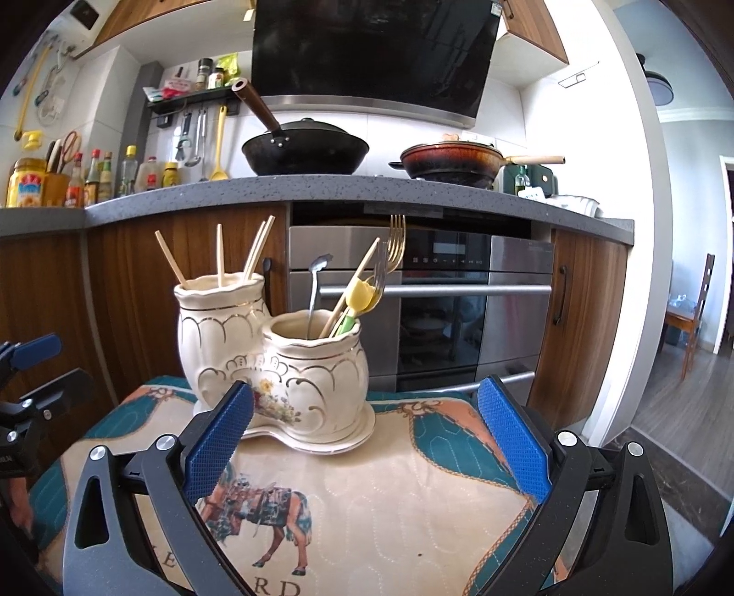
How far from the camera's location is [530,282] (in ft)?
1.865

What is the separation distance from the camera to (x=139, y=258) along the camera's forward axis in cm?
40.2

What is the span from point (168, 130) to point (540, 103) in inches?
64.23

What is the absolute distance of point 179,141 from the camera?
753mm

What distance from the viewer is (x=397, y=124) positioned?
95.6 centimetres

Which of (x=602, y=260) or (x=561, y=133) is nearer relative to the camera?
(x=602, y=260)

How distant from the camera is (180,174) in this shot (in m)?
0.815

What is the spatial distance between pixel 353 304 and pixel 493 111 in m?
1.325

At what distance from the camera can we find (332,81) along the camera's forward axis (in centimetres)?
78.6

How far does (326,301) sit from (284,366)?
0.964 feet

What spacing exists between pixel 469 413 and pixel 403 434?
0.294 feet

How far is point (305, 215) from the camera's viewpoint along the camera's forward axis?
0.489 m

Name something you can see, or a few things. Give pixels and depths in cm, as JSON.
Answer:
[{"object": "grey counter", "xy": [321, 188], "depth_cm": 42.0}, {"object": "yellow-green utensil", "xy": [358, 298], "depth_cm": 23.0}, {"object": "red pan", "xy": [454, 160], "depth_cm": 66.4}, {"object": "oven", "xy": [458, 311], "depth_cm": 54.8}, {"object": "white ceramic double utensil holder", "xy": [275, 362], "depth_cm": 20.1}, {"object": "patterned mat", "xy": [398, 486], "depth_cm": 19.1}]

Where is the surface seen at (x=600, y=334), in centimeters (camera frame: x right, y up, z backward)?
(75.4, -10.3, -68.1)

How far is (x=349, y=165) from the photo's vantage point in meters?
0.701

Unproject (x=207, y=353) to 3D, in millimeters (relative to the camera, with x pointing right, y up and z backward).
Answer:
(-124, -40, -193)

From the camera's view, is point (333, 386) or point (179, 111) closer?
point (333, 386)

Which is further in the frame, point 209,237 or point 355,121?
point 355,121
